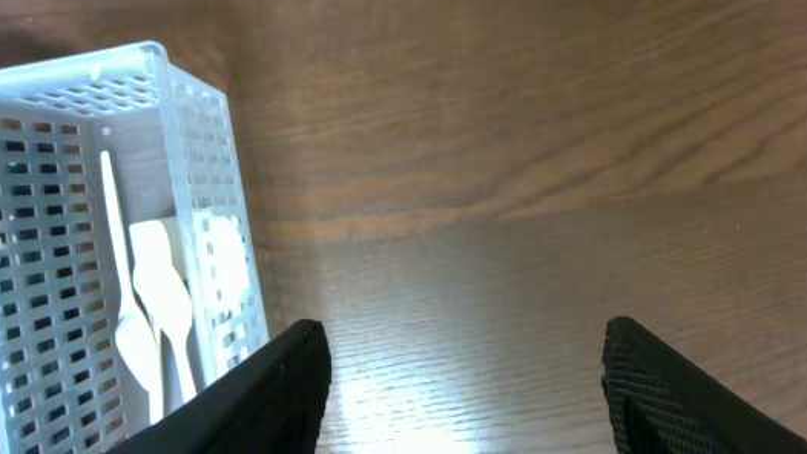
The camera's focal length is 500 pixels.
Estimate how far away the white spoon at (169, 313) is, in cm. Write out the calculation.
Physical span: about 11.8 cm
Opposite edges: (138, 224), (194, 383)
Span in pixels = sqrt((194 - 138)^2 + (383 - 224)^2) = 169 px
Depth = focal length * physical span / span in pixels = 500 * 11.8 / 169 = 34.9 cm
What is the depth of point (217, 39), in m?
0.35
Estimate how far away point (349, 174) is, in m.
0.35
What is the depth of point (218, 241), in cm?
29.5
